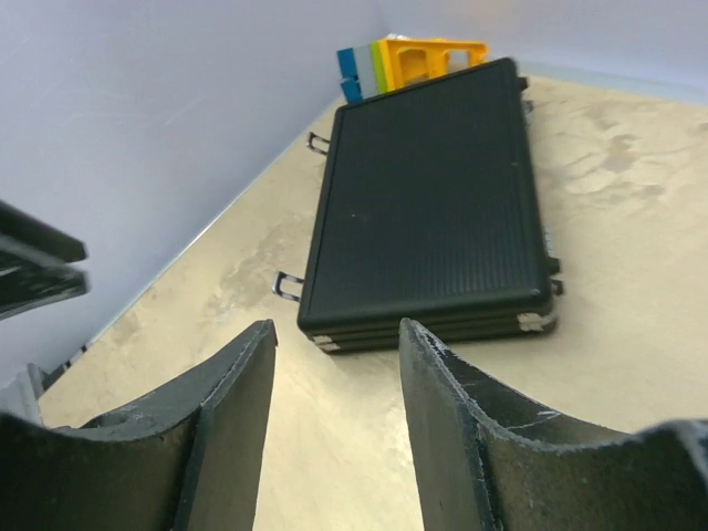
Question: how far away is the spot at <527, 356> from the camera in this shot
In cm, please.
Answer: Approximately 38.0 cm

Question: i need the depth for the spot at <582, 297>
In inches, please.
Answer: Approximately 15.3 in

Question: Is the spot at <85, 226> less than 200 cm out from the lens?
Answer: Yes

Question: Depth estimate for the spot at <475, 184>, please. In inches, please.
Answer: Approximately 16.6 in

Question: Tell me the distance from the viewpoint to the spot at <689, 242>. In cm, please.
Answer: Approximately 37.9 cm

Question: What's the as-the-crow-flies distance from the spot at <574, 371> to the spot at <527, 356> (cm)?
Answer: Approximately 3.5 cm

